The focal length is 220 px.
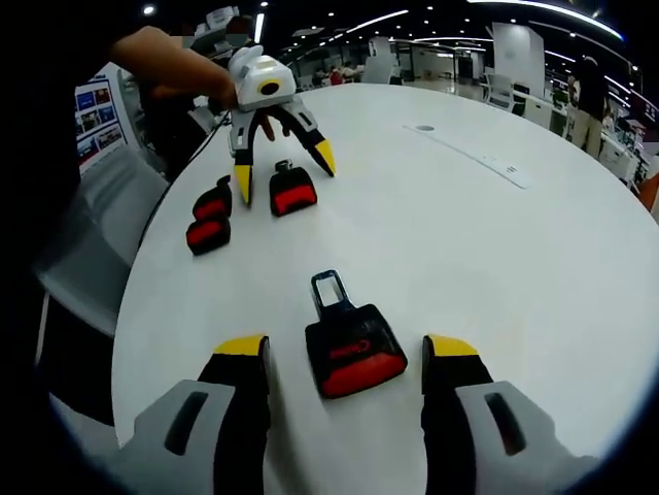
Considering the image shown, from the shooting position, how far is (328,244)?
196mm

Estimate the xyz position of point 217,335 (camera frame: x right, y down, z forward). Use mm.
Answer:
(-95, 74, 145)

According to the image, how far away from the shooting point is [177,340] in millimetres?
142

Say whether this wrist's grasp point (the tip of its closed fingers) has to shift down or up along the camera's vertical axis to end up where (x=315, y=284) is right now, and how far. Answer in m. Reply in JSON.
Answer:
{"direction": "up", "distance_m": 0.032}

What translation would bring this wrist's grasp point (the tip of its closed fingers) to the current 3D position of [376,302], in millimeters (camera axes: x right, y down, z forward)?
(24, -20, 23)

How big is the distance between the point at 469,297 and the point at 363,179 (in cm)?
19.1

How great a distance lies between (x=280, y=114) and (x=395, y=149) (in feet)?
0.63

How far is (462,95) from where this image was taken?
372.5 cm

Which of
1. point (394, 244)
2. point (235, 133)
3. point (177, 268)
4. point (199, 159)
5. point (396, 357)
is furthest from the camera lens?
point (199, 159)

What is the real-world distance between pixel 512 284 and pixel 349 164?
0.860 ft

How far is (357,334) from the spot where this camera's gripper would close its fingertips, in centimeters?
3.0

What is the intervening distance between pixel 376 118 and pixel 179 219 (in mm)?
506

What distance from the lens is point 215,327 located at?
0.15 meters

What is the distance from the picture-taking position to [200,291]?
0.594ft

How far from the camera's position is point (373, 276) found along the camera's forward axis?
0.16 m

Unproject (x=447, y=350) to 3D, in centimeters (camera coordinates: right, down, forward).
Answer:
(4.9, 4.7, 7.8)

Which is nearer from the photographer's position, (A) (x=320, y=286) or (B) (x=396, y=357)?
(B) (x=396, y=357)

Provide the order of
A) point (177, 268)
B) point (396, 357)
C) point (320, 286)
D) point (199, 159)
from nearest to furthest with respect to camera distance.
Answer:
point (396, 357), point (320, 286), point (177, 268), point (199, 159)

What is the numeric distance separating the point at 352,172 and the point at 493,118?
2.003 feet

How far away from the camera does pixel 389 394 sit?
3.99 inches

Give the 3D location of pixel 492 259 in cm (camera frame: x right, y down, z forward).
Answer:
(13.4, 1.4, 15.1)

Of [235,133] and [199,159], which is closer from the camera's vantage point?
[235,133]

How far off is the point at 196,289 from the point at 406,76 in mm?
6650

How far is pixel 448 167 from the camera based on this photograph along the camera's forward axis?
0.27m

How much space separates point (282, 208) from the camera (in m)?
0.23

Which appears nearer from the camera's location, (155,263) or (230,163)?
(155,263)

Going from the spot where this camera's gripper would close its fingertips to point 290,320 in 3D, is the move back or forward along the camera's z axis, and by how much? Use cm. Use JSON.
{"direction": "forward", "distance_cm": 2.3}
